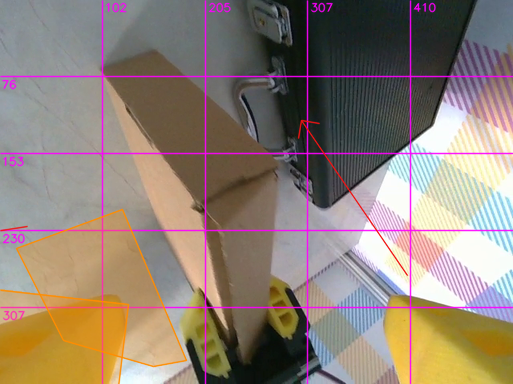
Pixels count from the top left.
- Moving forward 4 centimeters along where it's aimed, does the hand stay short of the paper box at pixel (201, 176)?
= yes
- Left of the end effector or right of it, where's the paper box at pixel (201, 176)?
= left
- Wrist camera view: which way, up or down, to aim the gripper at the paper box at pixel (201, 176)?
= up
